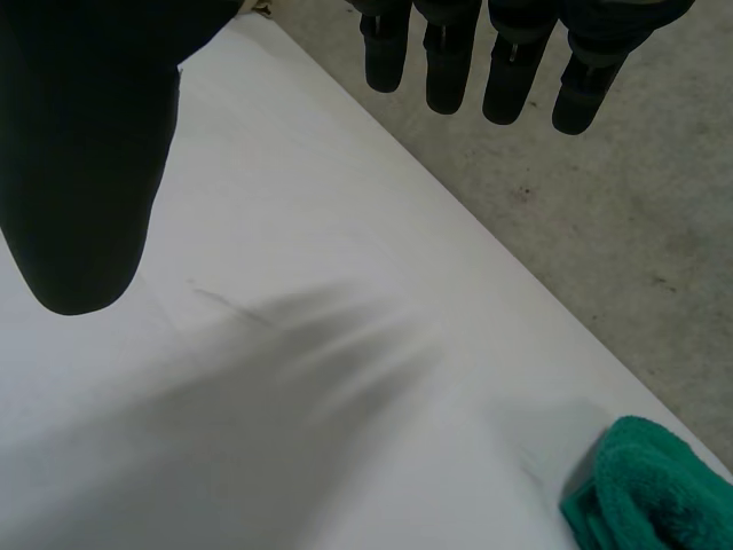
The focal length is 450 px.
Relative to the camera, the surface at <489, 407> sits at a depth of 12.3 inches.
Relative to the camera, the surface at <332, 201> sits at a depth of 15.8 inches.
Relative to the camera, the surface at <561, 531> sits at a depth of 10.4 inches.
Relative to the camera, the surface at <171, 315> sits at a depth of 8.3 inches.
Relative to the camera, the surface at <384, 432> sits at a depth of 9.3 inches.
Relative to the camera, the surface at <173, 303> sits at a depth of 8.5 inches.
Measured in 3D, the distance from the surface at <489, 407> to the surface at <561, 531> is 3.2 inches.
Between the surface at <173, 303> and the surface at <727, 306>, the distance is 24.1 inches.
